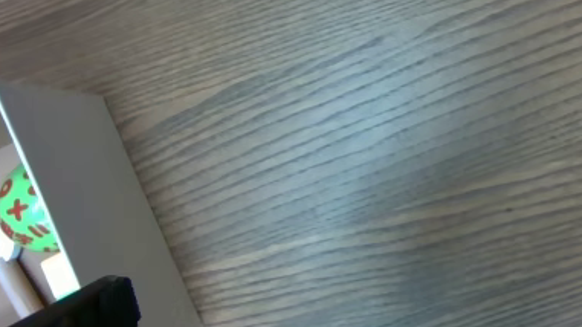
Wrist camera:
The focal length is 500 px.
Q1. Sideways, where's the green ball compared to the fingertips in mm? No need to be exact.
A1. Approximately 208 millimeters left.

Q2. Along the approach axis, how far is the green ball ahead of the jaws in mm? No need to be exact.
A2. I'd say 175 millimeters.

